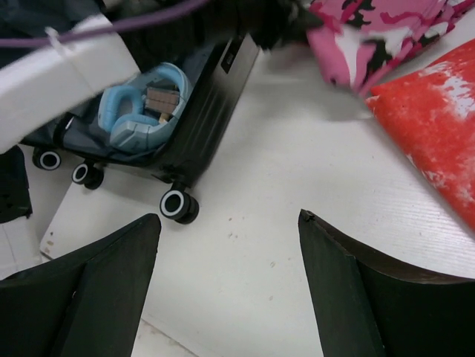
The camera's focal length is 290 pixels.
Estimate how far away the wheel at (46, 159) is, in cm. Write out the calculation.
Physical size ≈ 5.2 cm
Edge pixels: (45, 170), (48, 150)
Apparent size = √((48 - 45)² + (170 - 150)²) = 20 px
Depth = focal length × physical size / apparent size = 290 × 5.2 / 20 = 75.4 cm
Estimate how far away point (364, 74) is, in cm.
40.1
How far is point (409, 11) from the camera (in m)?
0.406
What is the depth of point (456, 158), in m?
0.336
